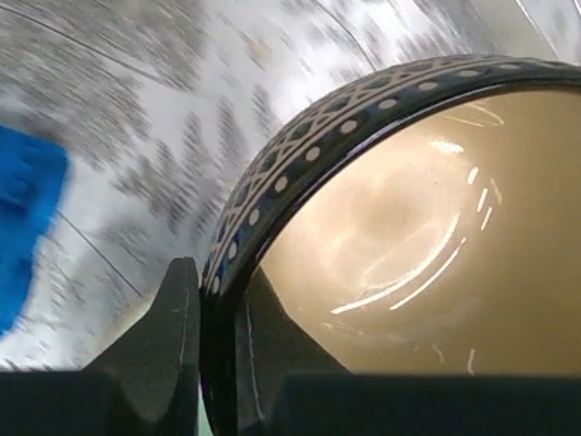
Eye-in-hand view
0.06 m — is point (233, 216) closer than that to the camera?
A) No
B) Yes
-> A)
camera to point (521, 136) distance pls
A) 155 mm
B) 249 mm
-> A)
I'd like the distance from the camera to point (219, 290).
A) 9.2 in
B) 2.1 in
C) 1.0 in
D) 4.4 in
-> D)
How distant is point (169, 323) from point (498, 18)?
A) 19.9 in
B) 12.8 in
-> B)
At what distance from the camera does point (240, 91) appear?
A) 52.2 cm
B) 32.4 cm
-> B)
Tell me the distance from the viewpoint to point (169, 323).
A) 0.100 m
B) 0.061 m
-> A)
